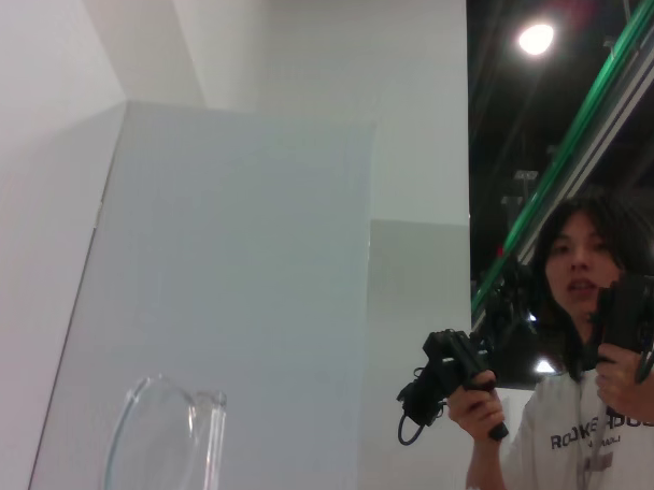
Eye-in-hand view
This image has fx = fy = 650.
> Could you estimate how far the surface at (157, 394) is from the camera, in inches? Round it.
33 in.
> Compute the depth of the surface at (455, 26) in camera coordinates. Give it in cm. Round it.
265 cm.
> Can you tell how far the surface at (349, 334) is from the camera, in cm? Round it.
87 cm.
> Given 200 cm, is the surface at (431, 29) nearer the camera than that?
No.
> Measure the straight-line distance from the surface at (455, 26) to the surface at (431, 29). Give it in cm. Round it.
10 cm.
